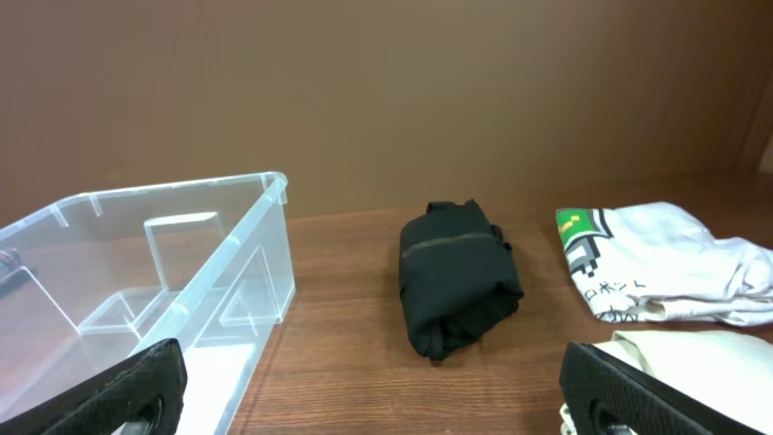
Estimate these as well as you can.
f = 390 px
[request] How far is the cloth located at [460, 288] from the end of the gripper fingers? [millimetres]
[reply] 236 mm
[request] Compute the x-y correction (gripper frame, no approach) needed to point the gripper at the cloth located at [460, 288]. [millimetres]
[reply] 62 mm right, 115 mm down
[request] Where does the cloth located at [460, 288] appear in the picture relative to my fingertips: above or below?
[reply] above
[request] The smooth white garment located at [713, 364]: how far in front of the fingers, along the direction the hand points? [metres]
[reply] 0.098 m
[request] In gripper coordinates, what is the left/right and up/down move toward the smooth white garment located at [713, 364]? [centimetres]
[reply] 19.0 cm right, 10.0 cm down
